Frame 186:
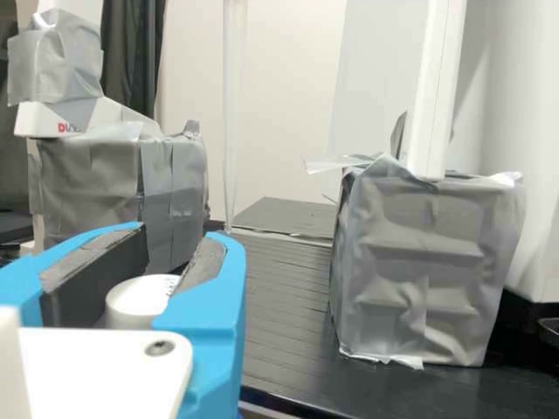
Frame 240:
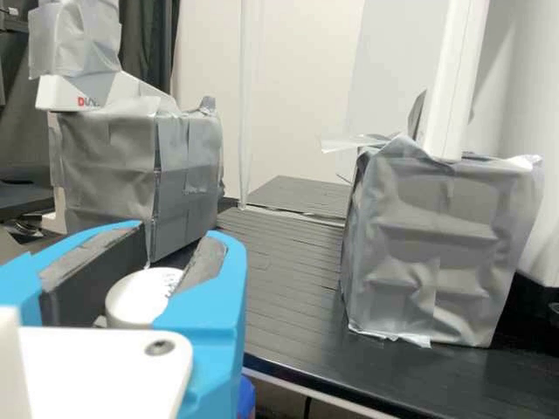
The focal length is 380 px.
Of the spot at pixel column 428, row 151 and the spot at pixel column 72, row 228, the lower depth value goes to the spot at pixel column 428, row 151.
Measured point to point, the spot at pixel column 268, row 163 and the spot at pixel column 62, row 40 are 947 millimetres apart.
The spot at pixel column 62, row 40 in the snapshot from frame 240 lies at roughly 277 millimetres from the camera.
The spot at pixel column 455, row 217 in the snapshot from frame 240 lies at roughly 222 millimetres from the camera.
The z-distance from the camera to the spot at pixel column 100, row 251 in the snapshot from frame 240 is 107 millimetres.
